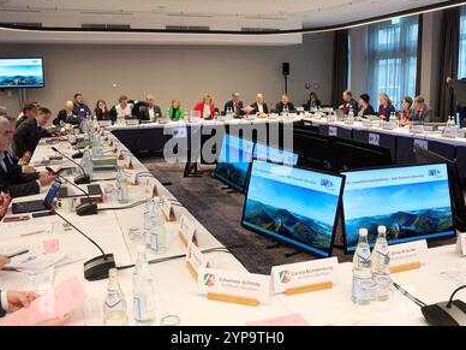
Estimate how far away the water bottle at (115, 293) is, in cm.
133.2
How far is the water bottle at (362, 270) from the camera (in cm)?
144.4
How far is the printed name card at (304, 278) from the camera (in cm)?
152.6
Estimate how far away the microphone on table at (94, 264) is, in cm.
173.8
